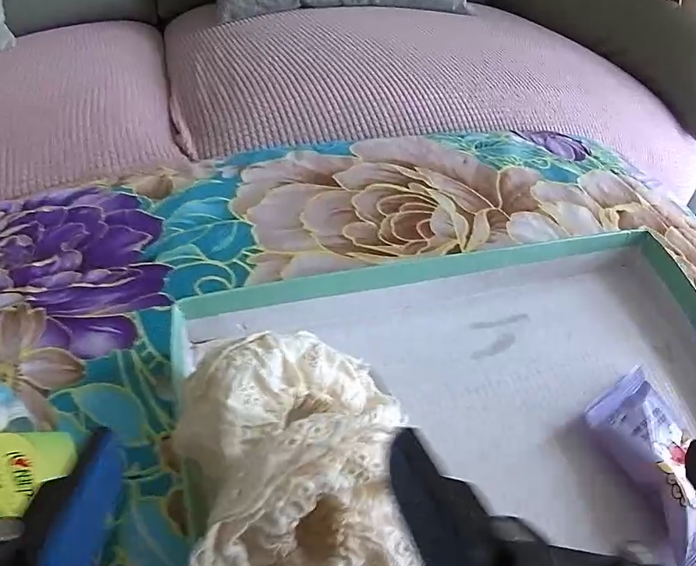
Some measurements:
**Does the gap between the lens and the tray at (x=409, y=275) exceed 100 mm? Yes or no?**
yes

**What is the depth value of the surface at (x=345, y=468)? I need it in mm. Tell me briefly.**
The depth at the surface at (x=345, y=468) is 137 mm.

**For this image, determine the depth of the surface at (x=251, y=119). I need it in mm. Answer in a sentence.**
Along the camera's viewing axis, the surface at (x=251, y=119) is 408 mm out.

**Report the depth difference of the surface at (x=416, y=85) with respect to the surface at (x=222, y=370). I need it in mm. Answer in a sentence.**
The distance from the camera to the surface at (x=416, y=85) minus the distance to the surface at (x=222, y=370) comes out to 305 mm.

**Which sits in front relative to the camera, the surface at (x=118, y=381) or the surface at (x=563, y=294)? Answer in a sentence.**
Between the surface at (x=118, y=381) and the surface at (x=563, y=294), the one that comes first in depth is the surface at (x=118, y=381).

**Can you measure the tray at (x=409, y=275) to the surface at (x=563, y=294)? I need it in mm. Answer in a sentence.**
Going straight from the tray at (x=409, y=275) to the surface at (x=563, y=294) covers 104 mm.

**Not the pixel distance, the real one: how far is the surface at (x=345, y=468) from the surface at (x=118, y=381)? I need it in mm. Answer in a sentence.**
The surface at (x=118, y=381) lies at a distance from the surface at (x=345, y=468) of about 119 mm.

**Camera-to-surface at (x=575, y=407) range? I need it in mm. Answer in a sentence.**
The range from the camera to the surface at (x=575, y=407) is 212 mm.

